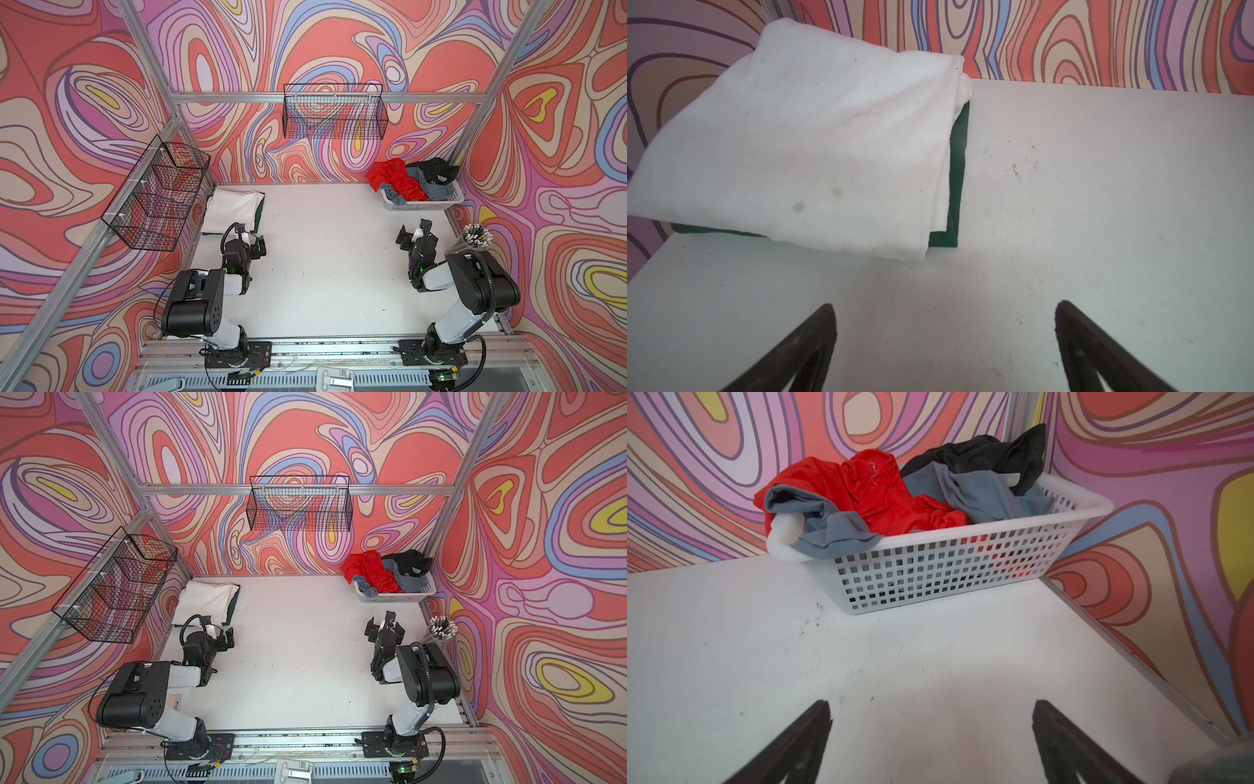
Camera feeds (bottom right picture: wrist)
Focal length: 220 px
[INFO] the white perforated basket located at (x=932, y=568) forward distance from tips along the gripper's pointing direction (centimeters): 15.1
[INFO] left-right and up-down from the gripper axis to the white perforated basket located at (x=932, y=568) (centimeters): right: 0.6; up: 0.0
